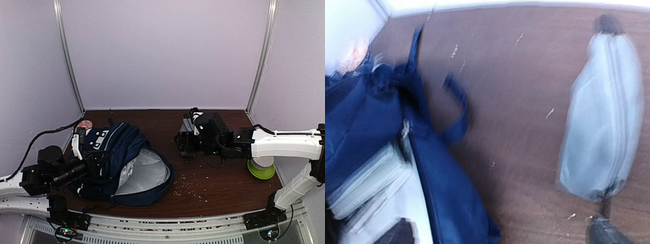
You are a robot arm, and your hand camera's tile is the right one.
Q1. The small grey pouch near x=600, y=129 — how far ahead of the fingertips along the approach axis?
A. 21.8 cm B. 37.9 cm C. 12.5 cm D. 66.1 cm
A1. C. 12.5 cm

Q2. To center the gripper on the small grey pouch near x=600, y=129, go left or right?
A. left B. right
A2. B. right

